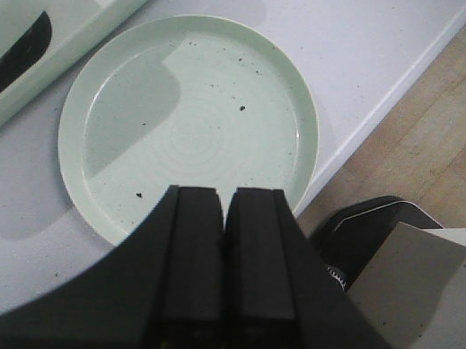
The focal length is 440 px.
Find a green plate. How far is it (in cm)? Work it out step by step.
Pixel: (189, 101)
Endpoints: (58, 147), (311, 98)
Span in pixels = sqrt((311 - 58)^2 + (147 - 98)^2) = 258 px
True span: about 18.4 cm
Distance from the camera = focal length * true span / span in pixels = 440 * 18.4 / 258 = 31.4 cm
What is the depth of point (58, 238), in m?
0.308
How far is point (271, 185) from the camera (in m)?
0.318
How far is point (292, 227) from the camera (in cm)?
9.7
